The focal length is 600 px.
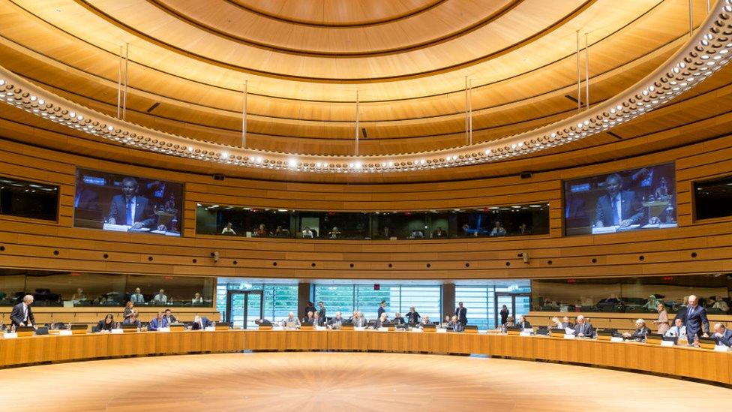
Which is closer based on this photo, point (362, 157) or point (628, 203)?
point (362, 157)

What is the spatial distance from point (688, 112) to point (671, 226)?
2885 mm

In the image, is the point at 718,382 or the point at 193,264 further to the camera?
the point at 193,264

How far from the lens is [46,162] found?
14.6 metres

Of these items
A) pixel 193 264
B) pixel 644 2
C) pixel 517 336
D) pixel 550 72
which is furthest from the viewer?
pixel 193 264

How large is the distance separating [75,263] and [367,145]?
26.5 ft

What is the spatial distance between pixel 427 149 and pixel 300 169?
4865mm

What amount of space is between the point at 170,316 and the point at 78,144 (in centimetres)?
465

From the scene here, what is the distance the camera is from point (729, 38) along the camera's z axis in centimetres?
625

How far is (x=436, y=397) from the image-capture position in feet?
28.8

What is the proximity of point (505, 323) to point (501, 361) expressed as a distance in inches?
107

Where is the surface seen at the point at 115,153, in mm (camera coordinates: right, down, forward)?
(-6318, -1326, 15148)

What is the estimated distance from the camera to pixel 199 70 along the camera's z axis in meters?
11.4

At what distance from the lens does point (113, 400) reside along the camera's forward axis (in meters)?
8.26

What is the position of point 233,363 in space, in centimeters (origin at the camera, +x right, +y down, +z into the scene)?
(-270, 322, 1224)

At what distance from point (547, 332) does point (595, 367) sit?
1.30m

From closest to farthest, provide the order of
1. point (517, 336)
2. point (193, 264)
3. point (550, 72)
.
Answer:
point (550, 72) → point (517, 336) → point (193, 264)

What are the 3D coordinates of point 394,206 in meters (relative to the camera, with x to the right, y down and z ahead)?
(0.86, 0.00, 18.31)

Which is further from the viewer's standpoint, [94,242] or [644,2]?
[94,242]

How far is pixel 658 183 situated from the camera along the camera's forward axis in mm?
14164

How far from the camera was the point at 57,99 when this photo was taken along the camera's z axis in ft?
30.4

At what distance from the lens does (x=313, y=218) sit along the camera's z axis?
18281mm

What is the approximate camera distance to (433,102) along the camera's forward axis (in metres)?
13.4
